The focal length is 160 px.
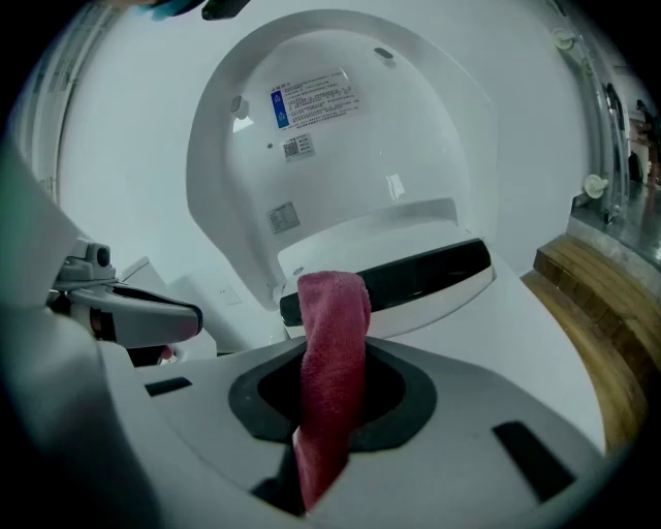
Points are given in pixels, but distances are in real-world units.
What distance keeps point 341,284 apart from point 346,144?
0.22 metres

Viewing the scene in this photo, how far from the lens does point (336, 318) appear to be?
3.00 inches

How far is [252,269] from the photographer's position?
0.24 metres

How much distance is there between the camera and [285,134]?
0.654 feet

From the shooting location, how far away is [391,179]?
0.683 feet

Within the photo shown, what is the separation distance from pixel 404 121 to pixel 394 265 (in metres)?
0.22

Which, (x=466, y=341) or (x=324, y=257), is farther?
(x=324, y=257)

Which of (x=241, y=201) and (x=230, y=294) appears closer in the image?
(x=241, y=201)

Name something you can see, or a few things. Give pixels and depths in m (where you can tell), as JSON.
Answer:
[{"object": "white toilet seat", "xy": [516, 323]}, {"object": "red cloth", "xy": [333, 330], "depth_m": 0.073}, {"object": "raised lid", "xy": [341, 154], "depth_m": 0.204}, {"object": "dark strip", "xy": [433, 271], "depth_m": 0.168}]

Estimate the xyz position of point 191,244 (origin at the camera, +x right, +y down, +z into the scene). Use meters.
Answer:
(-0.474, -0.053, 0.409)

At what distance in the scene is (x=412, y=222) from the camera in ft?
0.75

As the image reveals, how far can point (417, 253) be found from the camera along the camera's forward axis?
18.3cm

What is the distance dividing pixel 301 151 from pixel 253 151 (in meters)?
0.08

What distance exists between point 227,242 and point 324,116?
0.24 metres

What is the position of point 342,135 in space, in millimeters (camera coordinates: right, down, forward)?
(12, -186, 196)

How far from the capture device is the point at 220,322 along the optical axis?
0.60 metres

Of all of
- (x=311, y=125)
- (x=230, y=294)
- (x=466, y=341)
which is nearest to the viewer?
(x=466, y=341)

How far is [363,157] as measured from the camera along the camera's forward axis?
0.666 ft
